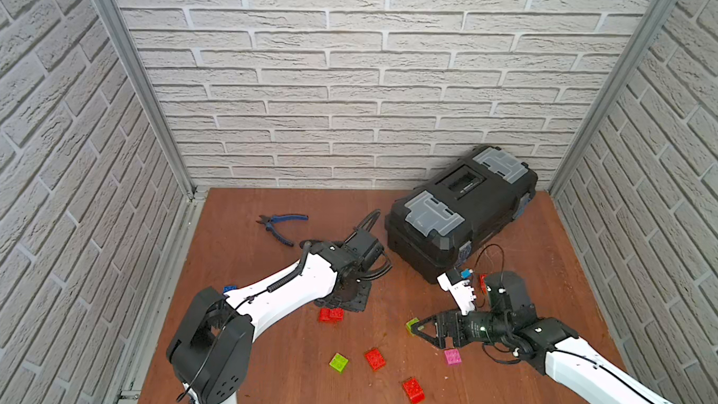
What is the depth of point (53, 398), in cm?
71.0
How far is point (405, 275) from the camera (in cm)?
103.5
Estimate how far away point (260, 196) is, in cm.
121.8
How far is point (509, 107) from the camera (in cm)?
105.0
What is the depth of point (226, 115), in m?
1.064
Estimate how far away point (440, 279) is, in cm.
76.7
